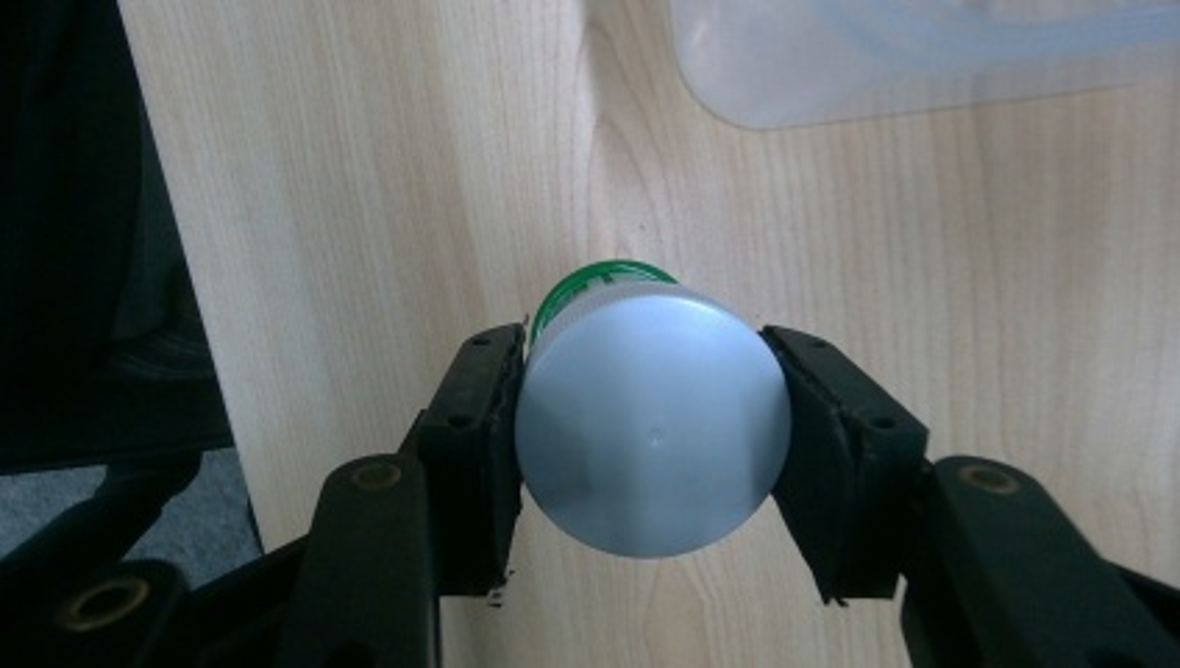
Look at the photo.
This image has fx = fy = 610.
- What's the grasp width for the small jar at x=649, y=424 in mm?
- Approx. 40 mm.
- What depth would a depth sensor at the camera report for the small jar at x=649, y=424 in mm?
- Approx. 85 mm.
